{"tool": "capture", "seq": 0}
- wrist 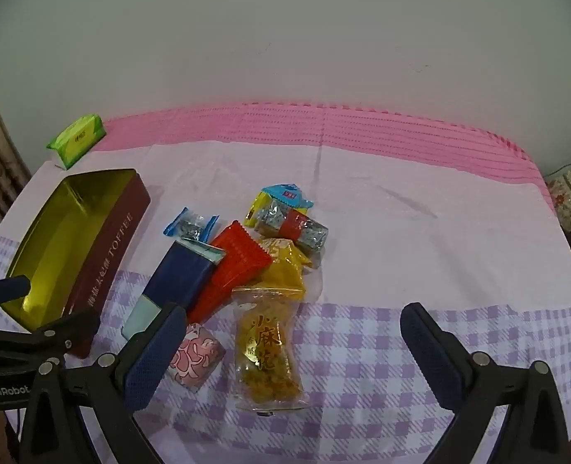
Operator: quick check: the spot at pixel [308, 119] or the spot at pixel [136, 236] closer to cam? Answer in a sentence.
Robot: It looks like the spot at pixel [136, 236] is nearer.
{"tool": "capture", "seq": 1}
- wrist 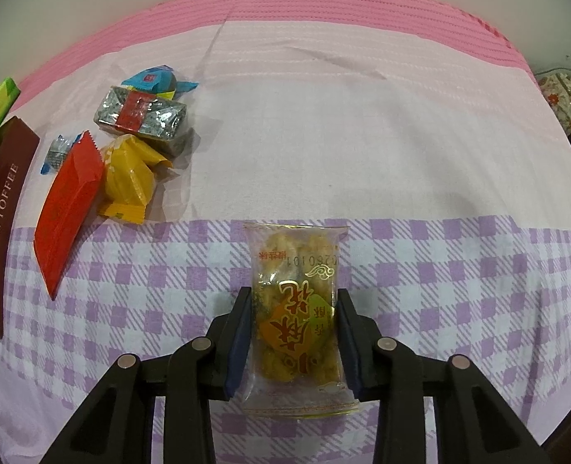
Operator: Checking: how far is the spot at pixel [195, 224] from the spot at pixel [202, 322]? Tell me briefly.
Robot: Roughly 0.052m in a straight line.
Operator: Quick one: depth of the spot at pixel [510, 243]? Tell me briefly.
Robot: 0.122m, roughly.
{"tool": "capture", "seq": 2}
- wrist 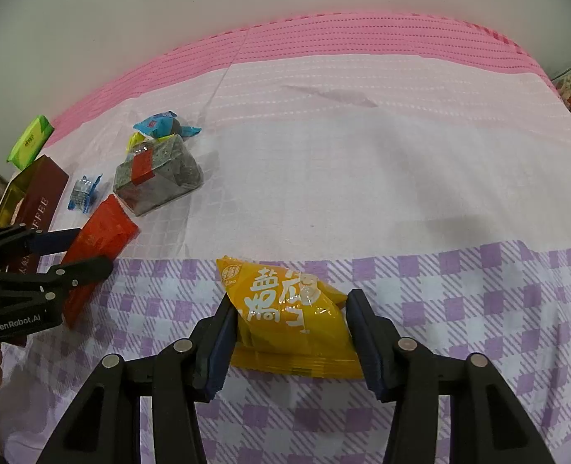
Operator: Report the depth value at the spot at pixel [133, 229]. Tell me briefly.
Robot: Close to 0.167m.
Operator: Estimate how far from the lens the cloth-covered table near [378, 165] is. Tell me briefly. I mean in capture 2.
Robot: Somewhere near 0.156m.
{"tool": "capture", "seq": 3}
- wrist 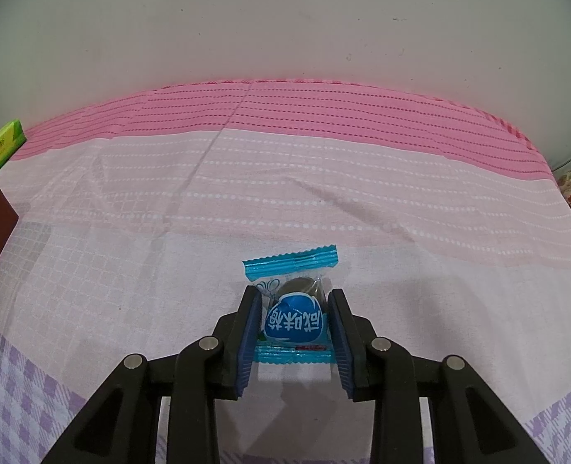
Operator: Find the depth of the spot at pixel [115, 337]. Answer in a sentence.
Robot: Its depth is about 0.107m.
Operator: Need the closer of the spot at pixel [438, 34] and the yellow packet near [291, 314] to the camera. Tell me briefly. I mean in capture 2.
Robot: the yellow packet near [291, 314]
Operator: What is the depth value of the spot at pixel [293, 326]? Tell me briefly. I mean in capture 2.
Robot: Roughly 0.092m.
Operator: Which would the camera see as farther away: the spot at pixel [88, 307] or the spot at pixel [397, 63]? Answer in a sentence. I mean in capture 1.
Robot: The farther one is the spot at pixel [397, 63].
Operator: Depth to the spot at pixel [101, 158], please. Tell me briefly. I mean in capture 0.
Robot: Around 0.398m.
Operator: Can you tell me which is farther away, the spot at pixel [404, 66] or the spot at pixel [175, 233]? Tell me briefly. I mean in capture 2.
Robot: The spot at pixel [404, 66].
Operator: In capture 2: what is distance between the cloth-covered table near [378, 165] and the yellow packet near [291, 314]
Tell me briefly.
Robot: Somewhere around 0.115m.
